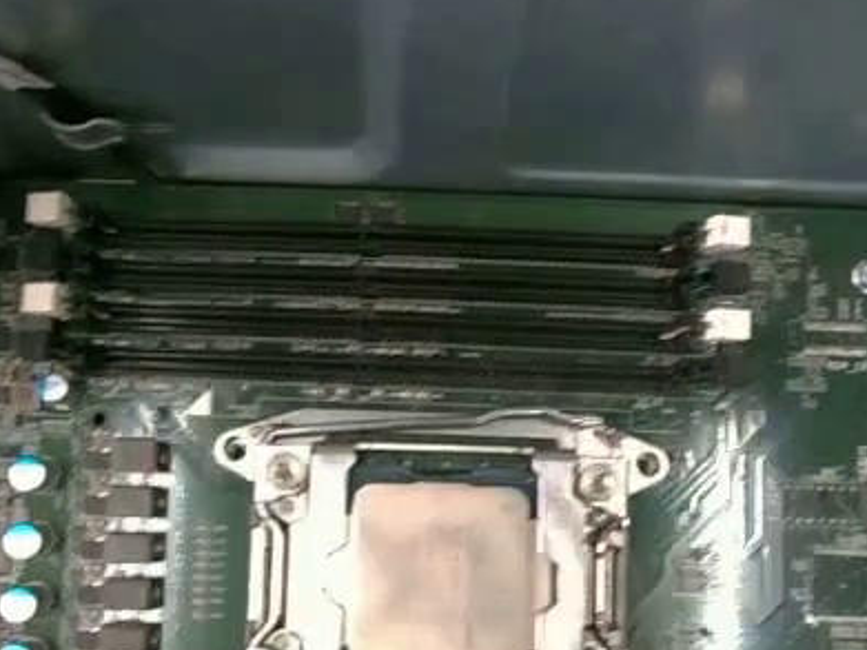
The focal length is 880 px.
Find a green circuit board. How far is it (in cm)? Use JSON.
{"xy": [843, 557], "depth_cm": 19.9}
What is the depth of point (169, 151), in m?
0.200
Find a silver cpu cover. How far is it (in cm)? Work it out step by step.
Location: (440, 555)
Edge pixels: (252, 582), (622, 585)
Apparent size = sqrt((622 - 252)^2 + (585 - 582)^2) = 370 px
Physical size ≈ 8.1 cm
Distance = focal length * physical size / apparent size = 880 * 8.1 / 370 = 19.3 cm
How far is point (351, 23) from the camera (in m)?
0.147
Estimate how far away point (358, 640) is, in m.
0.191
